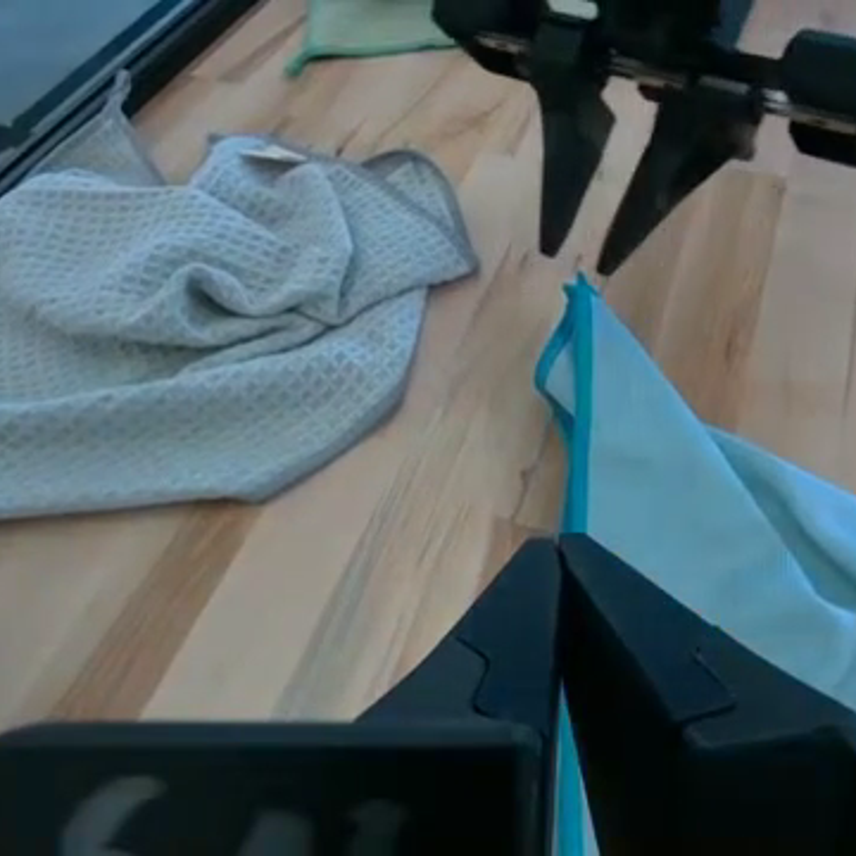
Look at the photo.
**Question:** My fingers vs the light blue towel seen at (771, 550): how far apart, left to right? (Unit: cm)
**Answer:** 9.7 centimeters right

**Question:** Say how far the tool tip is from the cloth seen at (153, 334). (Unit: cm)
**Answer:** 28.4 centimeters

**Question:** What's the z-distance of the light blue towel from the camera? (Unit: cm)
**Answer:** 28.5 centimeters

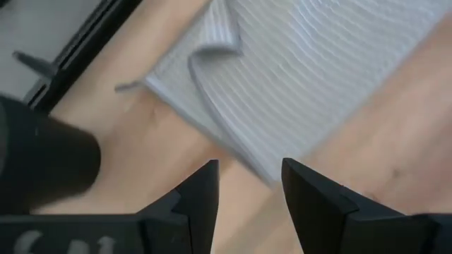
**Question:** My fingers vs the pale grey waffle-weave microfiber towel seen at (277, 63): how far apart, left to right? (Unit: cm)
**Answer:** 3.5 centimeters right

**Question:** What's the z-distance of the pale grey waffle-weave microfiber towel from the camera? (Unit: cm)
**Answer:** 21.2 centimeters

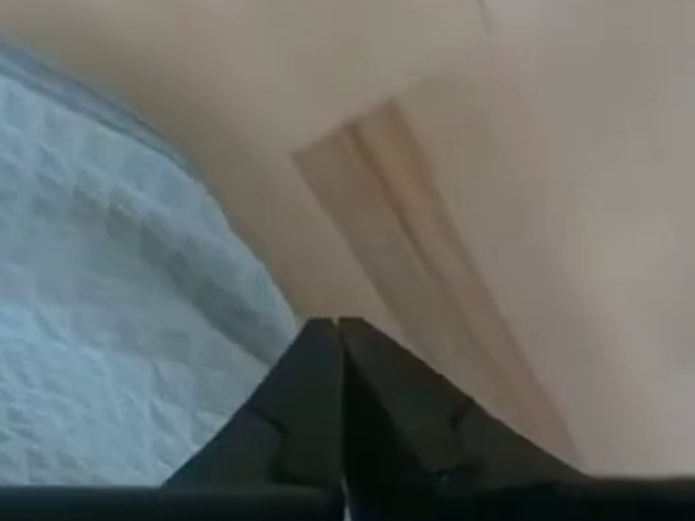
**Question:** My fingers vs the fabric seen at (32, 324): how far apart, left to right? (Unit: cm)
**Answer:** 5.5 centimeters left

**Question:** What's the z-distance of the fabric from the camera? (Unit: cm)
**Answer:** 13.4 centimeters

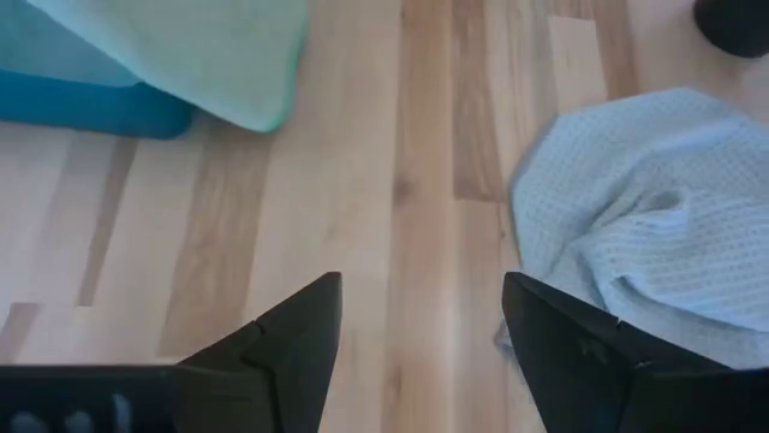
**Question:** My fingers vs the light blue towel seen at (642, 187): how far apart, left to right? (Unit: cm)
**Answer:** 17.9 centimeters right

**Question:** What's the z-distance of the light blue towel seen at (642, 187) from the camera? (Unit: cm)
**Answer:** 28.7 centimeters

